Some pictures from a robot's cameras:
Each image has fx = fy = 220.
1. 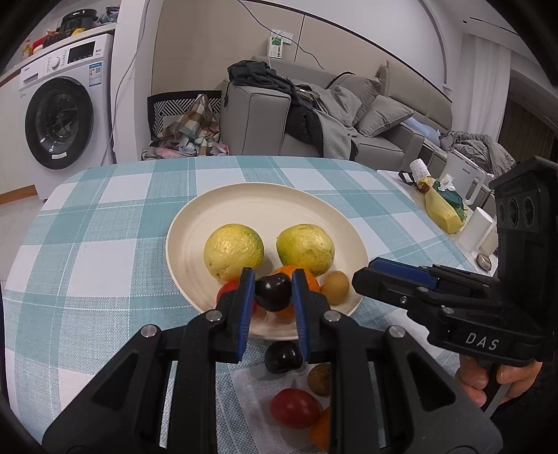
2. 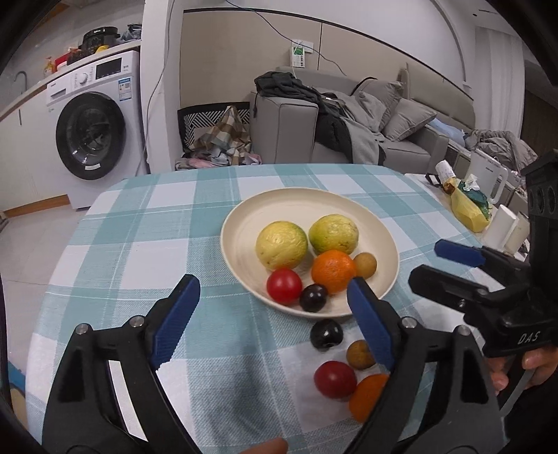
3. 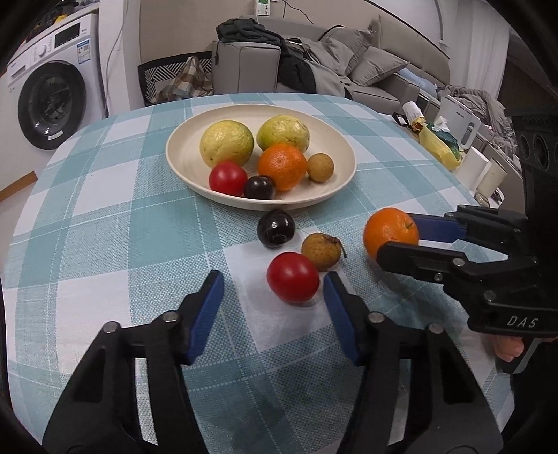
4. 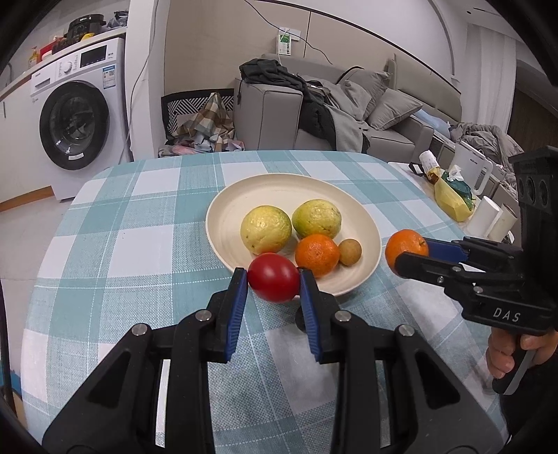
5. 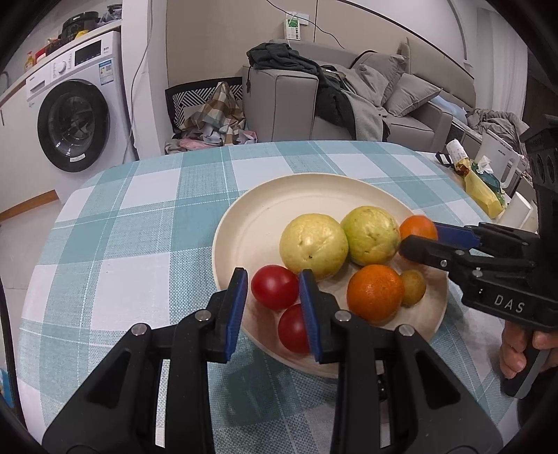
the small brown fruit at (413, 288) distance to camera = 0.126m
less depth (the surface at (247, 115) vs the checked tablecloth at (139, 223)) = The checked tablecloth at (139, 223)
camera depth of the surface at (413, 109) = 1.084m
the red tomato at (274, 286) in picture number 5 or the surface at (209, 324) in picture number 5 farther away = The red tomato at (274, 286) in picture number 5
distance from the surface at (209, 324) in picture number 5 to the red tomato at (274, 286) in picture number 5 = 0.056m
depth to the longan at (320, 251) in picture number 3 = 0.133m
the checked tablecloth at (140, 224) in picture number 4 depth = 0.232m
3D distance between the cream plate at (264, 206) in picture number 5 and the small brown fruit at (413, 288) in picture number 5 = 0.150m
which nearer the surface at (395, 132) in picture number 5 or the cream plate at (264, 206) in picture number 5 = The cream plate at (264, 206) in picture number 5
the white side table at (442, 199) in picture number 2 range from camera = 0.595m
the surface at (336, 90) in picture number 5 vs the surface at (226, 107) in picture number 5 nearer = The surface at (336, 90) in picture number 5
